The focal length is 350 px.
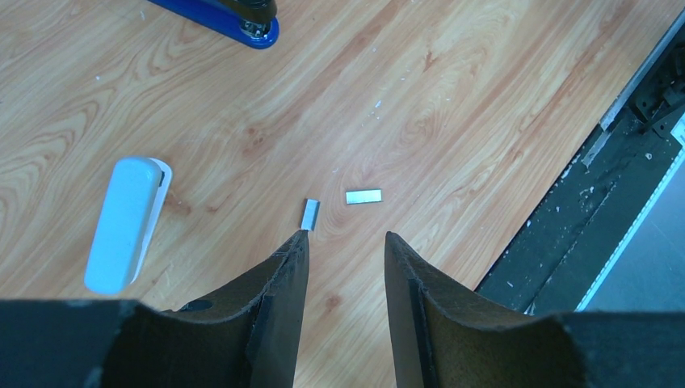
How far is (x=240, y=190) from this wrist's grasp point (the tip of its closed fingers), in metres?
0.191

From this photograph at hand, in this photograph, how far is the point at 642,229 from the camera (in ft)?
1.423

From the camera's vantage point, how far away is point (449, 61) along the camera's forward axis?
0.368 meters

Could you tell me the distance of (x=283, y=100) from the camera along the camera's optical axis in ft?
1.059

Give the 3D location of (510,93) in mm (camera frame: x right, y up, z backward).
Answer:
(181, 116, -388)

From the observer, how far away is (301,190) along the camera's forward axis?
12.91 inches

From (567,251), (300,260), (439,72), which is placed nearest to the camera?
(300,260)

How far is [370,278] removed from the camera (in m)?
0.346

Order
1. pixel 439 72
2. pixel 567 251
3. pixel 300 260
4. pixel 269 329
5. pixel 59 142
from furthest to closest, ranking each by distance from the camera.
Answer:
pixel 567 251
pixel 439 72
pixel 59 142
pixel 300 260
pixel 269 329

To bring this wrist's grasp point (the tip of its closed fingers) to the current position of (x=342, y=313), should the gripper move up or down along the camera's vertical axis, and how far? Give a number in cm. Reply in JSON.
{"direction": "down", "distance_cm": 9.5}

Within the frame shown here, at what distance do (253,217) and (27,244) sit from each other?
17.3cm

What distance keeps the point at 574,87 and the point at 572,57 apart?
0.116 feet

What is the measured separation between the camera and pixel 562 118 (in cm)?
40.7

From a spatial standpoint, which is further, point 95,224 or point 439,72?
point 439,72

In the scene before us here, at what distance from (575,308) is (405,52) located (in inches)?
13.77

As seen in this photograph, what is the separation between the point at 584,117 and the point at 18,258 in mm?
579

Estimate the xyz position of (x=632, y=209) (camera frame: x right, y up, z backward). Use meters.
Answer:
(0.351, -0.015, -0.428)

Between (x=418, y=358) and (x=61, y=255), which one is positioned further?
(x=61, y=255)

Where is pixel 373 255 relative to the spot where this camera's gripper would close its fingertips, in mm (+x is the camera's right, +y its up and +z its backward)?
(26, -40, -197)

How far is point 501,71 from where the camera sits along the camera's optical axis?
38.5 cm

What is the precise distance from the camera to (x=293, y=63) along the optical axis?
0.325 m

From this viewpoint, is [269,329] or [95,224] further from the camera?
[95,224]

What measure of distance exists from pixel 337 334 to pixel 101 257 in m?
0.209

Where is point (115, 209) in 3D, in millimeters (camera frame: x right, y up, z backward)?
(-164, -9, -244)

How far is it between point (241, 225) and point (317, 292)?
0.095 m

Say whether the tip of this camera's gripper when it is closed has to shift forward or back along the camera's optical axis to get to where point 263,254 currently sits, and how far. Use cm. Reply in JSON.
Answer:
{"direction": "forward", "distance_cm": 17.0}

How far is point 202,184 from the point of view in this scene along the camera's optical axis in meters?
0.305
